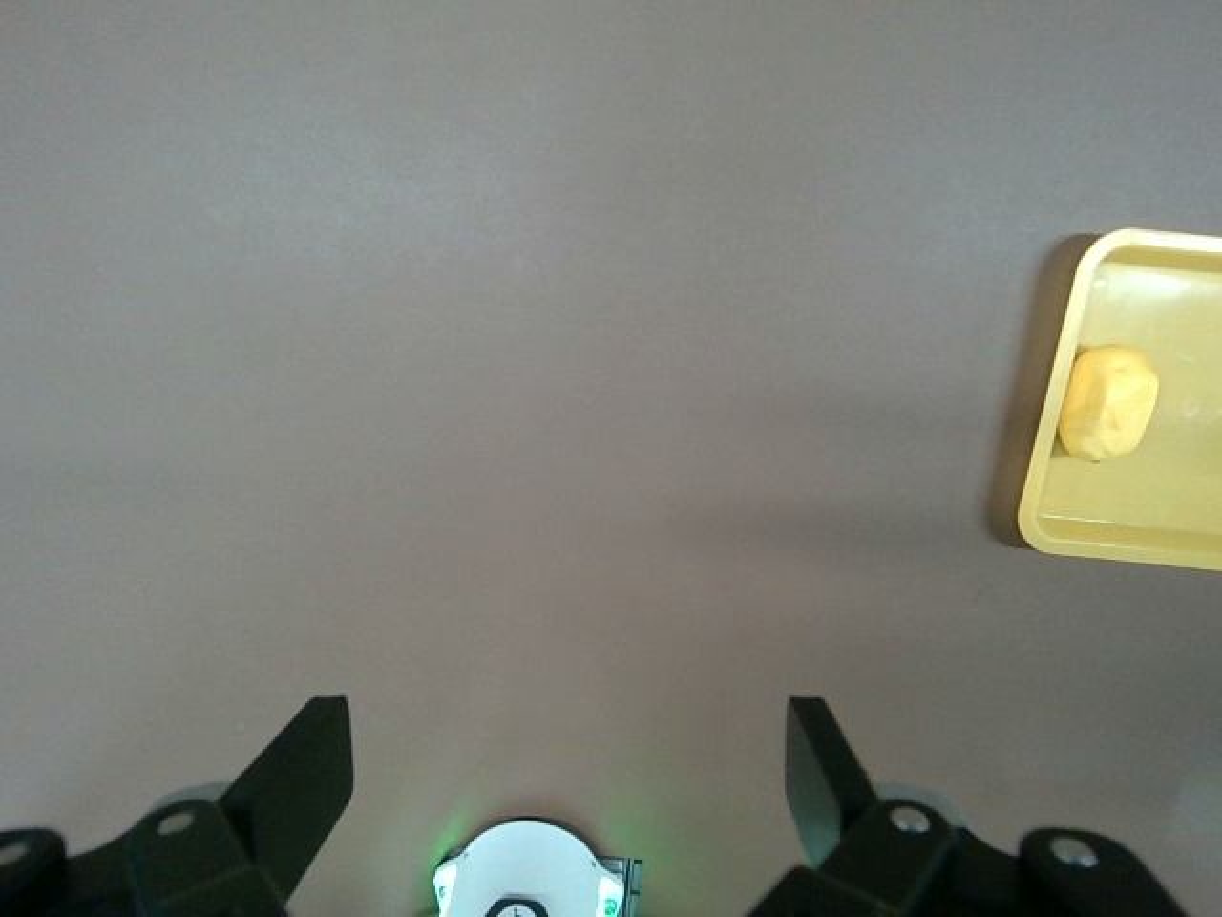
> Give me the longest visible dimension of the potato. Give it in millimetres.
91 millimetres
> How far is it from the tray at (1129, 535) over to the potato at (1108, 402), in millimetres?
138 millimetres
